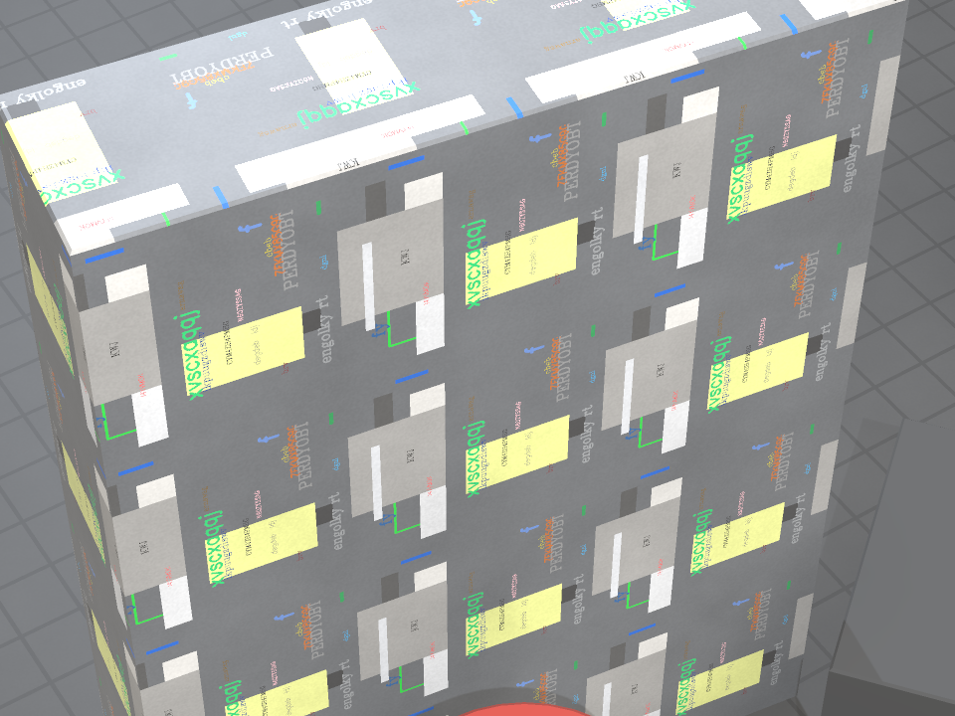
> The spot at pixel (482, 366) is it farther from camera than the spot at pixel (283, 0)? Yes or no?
No
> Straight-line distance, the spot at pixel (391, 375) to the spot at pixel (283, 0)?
45.7 centimeters
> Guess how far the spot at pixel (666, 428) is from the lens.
68.1 centimeters
